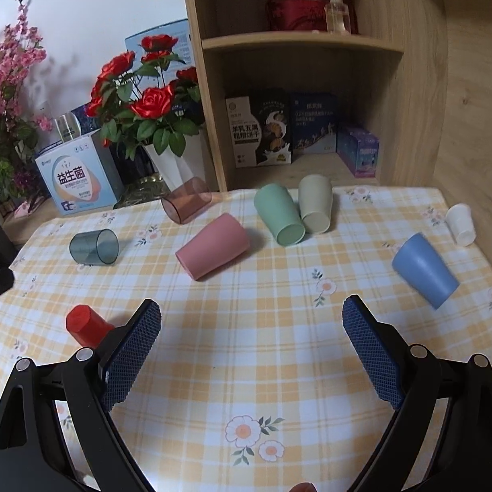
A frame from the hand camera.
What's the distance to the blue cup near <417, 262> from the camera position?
0.293 m
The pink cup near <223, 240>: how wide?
0.064 m
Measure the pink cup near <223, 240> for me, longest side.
0.109 m
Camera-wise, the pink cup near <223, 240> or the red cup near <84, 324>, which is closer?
the red cup
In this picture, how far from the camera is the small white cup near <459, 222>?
0.357 m
